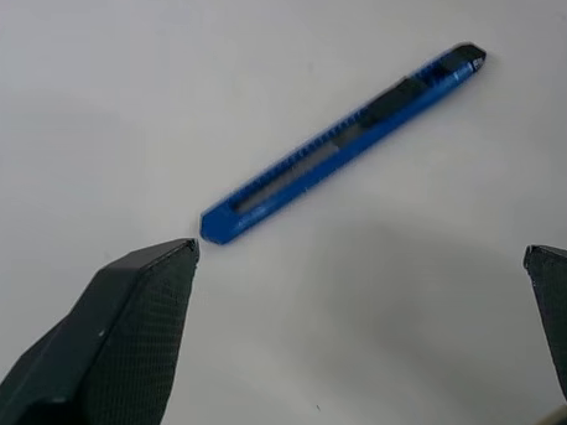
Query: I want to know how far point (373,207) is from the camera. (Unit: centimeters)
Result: 16.9cm.
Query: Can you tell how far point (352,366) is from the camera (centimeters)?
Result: 13.7cm.
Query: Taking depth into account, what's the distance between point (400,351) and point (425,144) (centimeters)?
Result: 8.0cm.
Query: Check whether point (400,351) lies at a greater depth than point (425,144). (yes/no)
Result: No.
